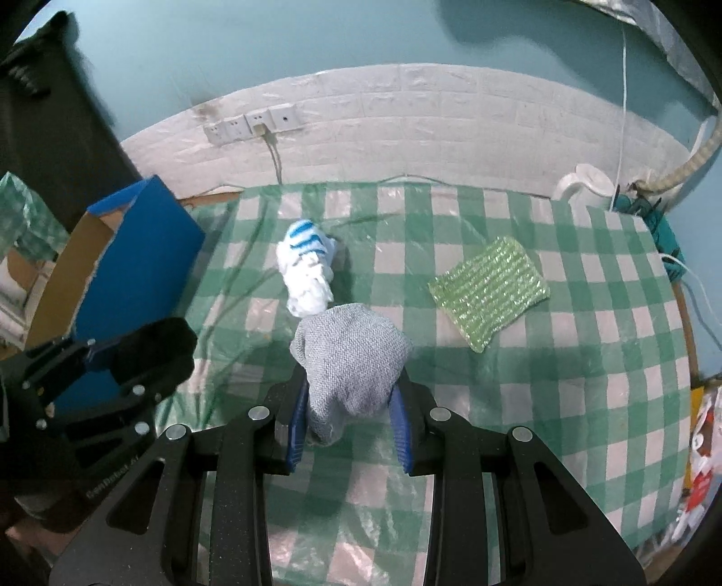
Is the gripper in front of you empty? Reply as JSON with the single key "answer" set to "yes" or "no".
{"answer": "no"}
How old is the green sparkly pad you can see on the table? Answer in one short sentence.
I can't tell its age from the photo.
Compute the depth of the spot at [350, 361] in camera coordinates. Report lengths in cm.
9.2 centimetres
Camera-to-green-checked tablecloth at [564, 406] range in cm?
17.2 centimetres
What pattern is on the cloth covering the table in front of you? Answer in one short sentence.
It has a green and white checked pattern.
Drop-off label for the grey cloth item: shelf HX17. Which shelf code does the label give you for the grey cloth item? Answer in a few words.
Shelf HX17
